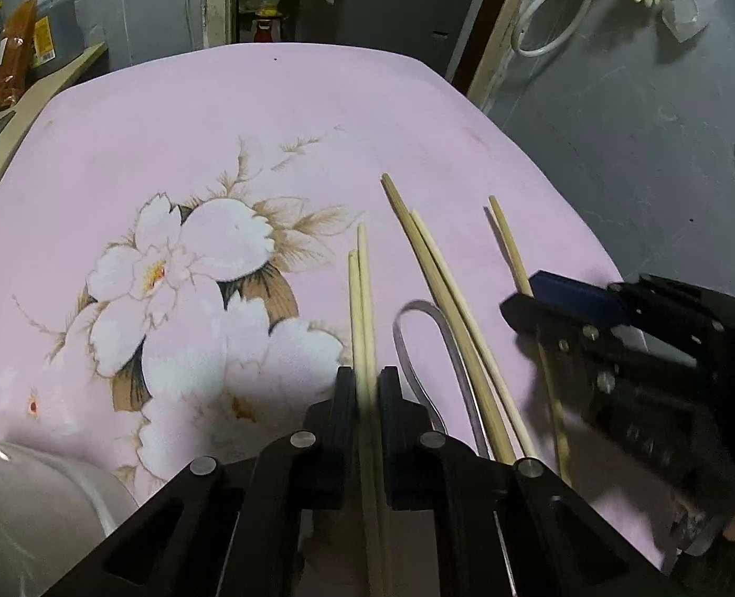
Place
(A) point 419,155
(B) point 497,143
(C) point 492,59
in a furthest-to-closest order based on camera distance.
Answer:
(C) point 492,59 → (B) point 497,143 → (A) point 419,155

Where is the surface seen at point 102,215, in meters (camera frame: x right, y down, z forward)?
(-0.149, -0.046, 0.131)

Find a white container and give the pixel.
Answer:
[20, 491]

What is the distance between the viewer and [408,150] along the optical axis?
198mm

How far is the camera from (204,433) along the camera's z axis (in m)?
0.10

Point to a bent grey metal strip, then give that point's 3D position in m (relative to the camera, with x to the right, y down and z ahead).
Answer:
[416, 306], at (0.022, 0.003, 0.143)

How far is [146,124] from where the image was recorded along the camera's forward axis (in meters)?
0.17

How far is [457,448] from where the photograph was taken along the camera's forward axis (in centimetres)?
7.5

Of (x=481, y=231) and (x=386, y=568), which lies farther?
(x=481, y=231)

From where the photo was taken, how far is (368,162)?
18.4 cm

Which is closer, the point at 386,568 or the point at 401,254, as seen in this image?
the point at 386,568

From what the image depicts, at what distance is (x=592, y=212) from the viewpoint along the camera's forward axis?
0.66 meters

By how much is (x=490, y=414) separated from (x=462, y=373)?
22mm

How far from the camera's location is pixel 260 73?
0.708 feet

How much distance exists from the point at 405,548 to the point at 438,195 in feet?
0.59

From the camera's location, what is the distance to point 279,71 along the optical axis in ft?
0.73

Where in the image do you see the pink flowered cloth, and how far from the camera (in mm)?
[203, 115], 180 mm

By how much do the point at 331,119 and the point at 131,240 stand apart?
15.2cm

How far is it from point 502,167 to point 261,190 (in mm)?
171

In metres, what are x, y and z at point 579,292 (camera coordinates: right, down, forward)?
(0.103, -0.003, 0.133)
